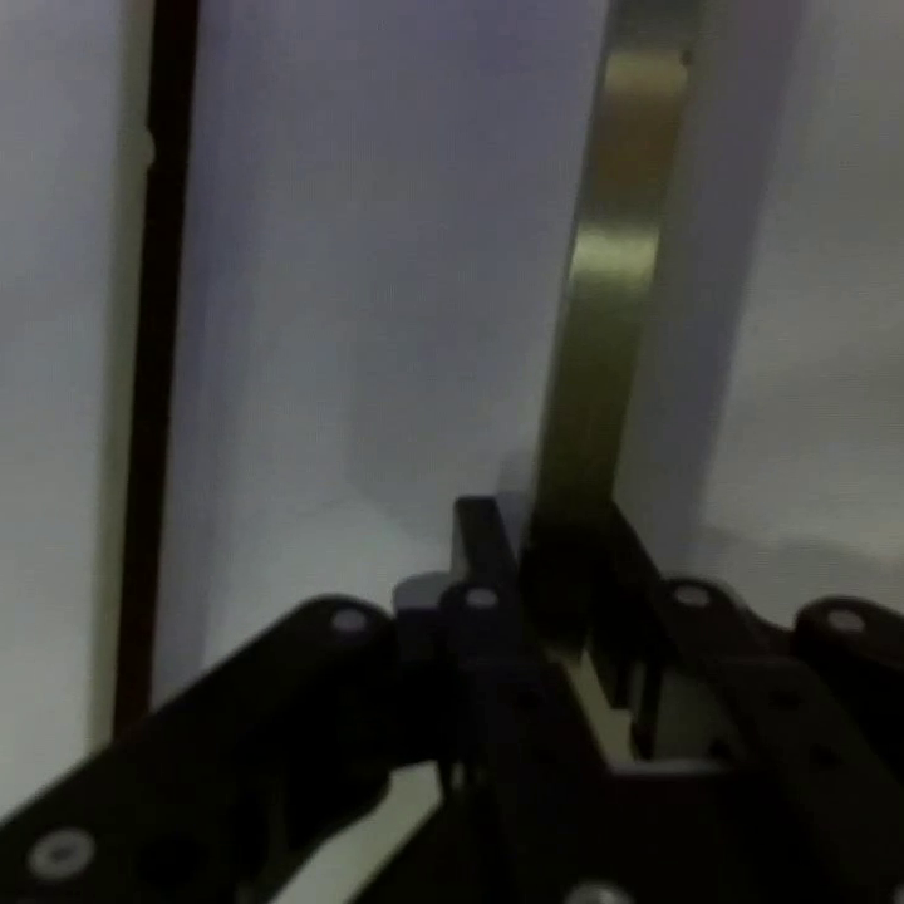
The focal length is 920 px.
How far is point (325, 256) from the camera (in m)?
0.16
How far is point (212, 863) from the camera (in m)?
0.09
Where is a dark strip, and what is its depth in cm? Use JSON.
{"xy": [162, 350], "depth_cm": 16.6}
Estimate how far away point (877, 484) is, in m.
0.16
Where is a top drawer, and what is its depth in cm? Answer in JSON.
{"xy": [357, 314], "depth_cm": 16.4}
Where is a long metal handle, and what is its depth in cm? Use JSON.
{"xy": [614, 289], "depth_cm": 14.1}
